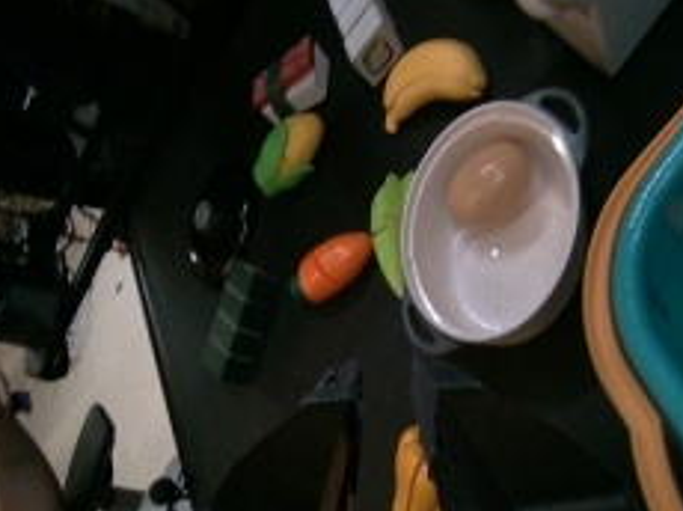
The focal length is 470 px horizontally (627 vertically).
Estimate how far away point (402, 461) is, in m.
0.338
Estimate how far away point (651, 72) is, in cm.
30.1
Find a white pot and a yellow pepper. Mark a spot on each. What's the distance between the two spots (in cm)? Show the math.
White pot: at (432, 265), depth: about 34.2 cm
Yellow pepper: at (420, 491), depth: about 32.7 cm
Offset in the image plane: about 12.0 cm
Depth offset = 34.2 - 32.7 = 1.5 cm
Total distance = sqrt(offset in the image plane^2 + depth offset^2) = sqrt(12.0^2 + 1.5^2) = 12.1 cm
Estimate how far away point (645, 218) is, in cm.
17.8
